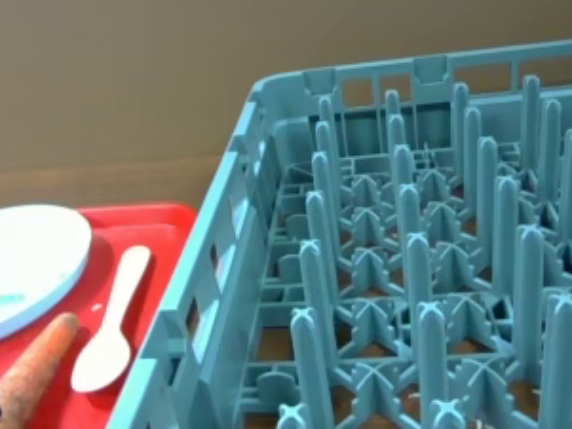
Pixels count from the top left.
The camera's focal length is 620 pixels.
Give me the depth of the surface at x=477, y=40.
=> The distance between the lens and the surface at x=477, y=40 is 558 millimeters.
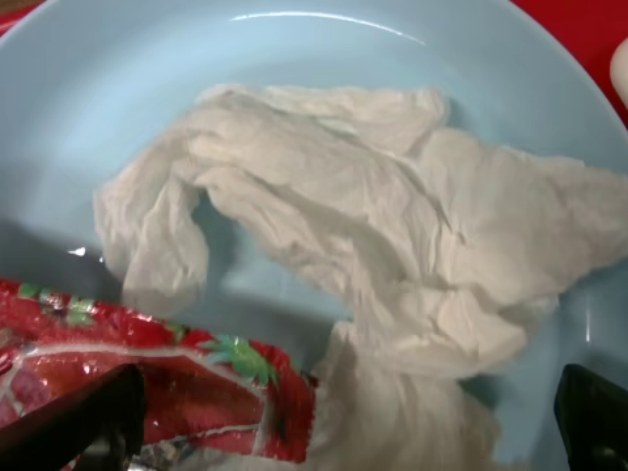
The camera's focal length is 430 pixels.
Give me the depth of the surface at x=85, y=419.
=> The distance between the lens and the surface at x=85, y=419 is 78 millimeters.
